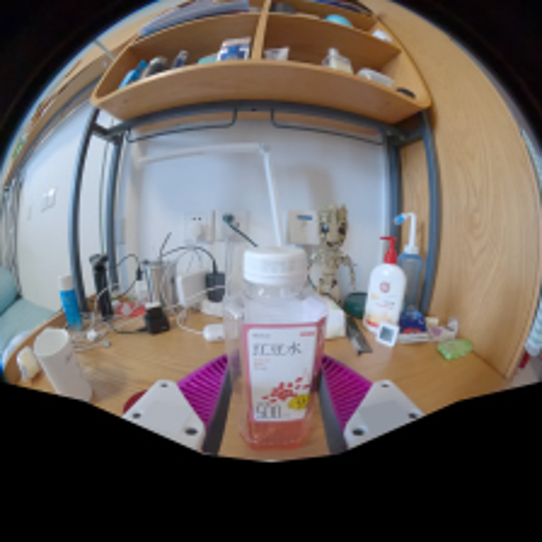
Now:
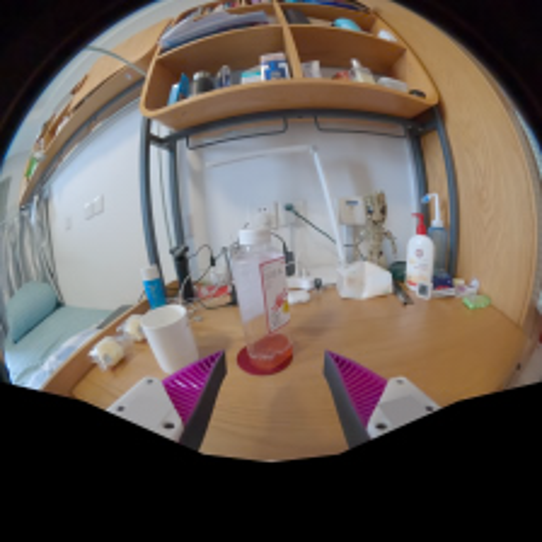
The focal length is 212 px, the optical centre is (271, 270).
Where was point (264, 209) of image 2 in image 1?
[200, 218]
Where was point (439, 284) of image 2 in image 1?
[407, 326]
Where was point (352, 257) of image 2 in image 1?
[299, 285]
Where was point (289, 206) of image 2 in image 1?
[228, 217]
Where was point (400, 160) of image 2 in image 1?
[373, 172]
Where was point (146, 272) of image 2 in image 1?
[61, 281]
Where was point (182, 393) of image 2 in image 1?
on the gripper
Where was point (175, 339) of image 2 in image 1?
[57, 372]
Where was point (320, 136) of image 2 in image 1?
[279, 137]
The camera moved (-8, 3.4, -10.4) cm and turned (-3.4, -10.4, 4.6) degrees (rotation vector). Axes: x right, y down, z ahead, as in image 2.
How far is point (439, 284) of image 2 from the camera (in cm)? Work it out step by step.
Same point in image 1: (407, 326)
Lens distortion: too large to triangulate
Depth ≈ 40.8 cm
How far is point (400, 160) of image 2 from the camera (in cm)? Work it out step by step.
Same point in image 1: (373, 172)
Lens distortion: too large to triangulate
Depth ≈ 56.8 cm
